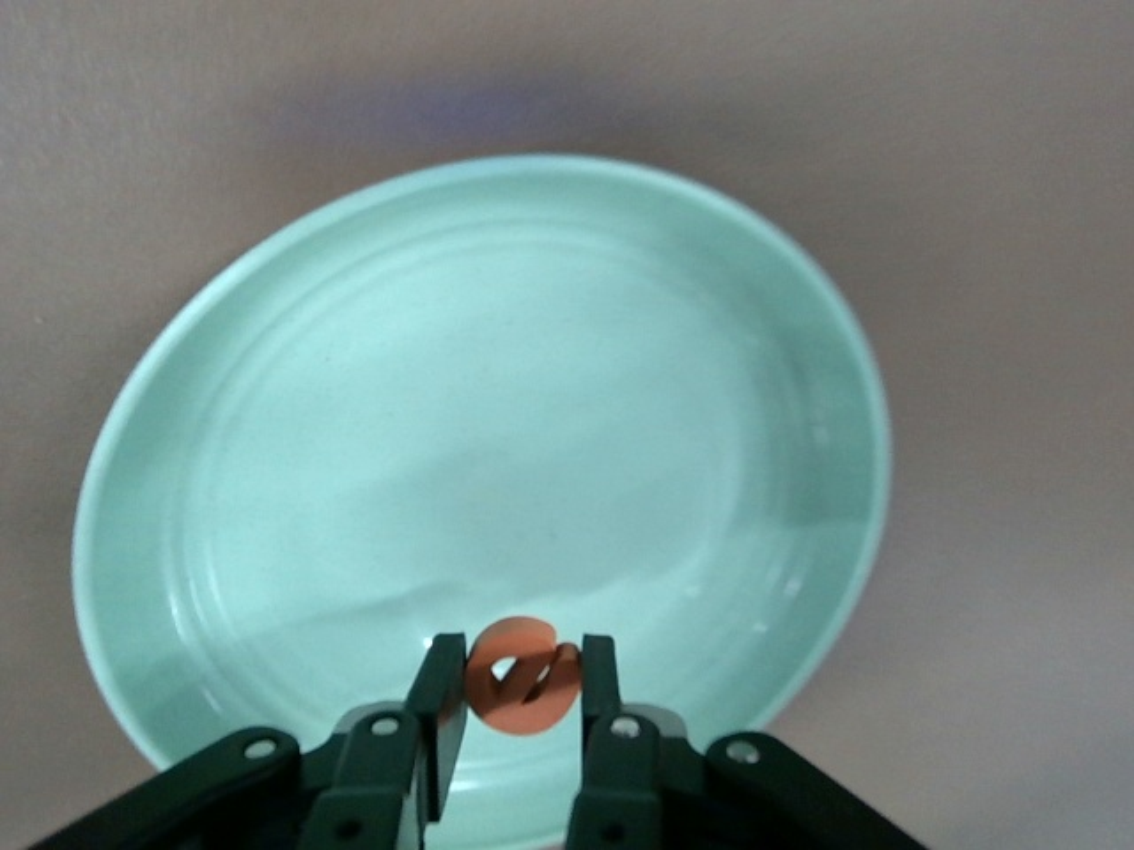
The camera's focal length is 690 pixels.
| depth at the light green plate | 178 mm. |
